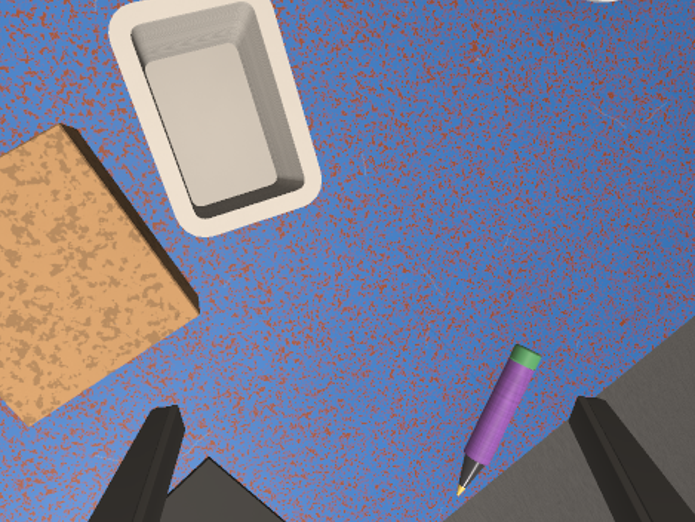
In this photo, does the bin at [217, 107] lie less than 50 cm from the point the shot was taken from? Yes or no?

yes

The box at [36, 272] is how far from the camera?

about 22.1 cm

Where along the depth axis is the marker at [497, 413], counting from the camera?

about 34.2 cm

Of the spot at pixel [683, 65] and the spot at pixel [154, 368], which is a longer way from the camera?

the spot at pixel [683, 65]

